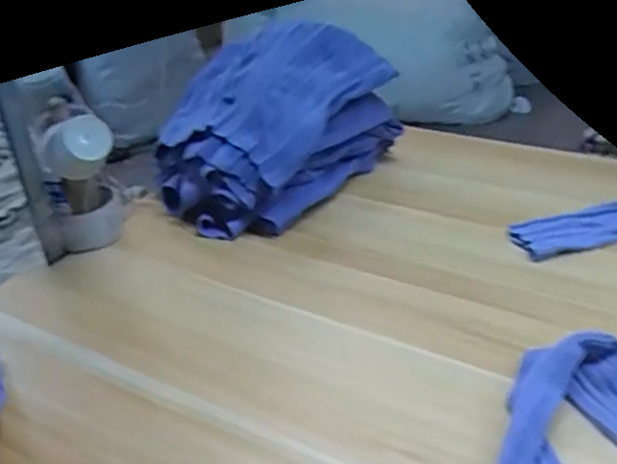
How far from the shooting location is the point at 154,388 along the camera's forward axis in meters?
0.514

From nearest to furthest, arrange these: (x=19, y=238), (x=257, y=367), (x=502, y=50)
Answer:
(x=257, y=367), (x=19, y=238), (x=502, y=50)

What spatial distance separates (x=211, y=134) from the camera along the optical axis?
0.739 meters

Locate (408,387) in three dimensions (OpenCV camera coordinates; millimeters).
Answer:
(75, 116, 468)

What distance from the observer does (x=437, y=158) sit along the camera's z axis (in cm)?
78.1

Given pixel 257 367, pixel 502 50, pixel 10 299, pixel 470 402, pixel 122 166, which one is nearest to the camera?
pixel 470 402

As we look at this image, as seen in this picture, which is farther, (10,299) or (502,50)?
(502,50)

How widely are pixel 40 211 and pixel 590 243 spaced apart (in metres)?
0.579

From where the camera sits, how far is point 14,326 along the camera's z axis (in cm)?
58.2

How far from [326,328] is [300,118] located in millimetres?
296

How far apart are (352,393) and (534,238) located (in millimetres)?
290

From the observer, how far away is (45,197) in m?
0.667

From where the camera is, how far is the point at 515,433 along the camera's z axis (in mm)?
424

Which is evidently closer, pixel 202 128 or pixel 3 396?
pixel 3 396

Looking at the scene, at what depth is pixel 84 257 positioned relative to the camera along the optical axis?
69.1cm

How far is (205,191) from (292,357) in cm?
29.3

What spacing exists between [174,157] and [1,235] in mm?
1135

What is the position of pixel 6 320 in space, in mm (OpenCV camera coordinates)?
(-280, 82, 581)

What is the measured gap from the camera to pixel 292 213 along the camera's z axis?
0.713m

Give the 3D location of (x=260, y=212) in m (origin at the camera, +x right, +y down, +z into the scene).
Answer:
(-0.054, -0.022, 0.705)

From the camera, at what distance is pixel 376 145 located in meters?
0.810

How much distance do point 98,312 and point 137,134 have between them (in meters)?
1.813
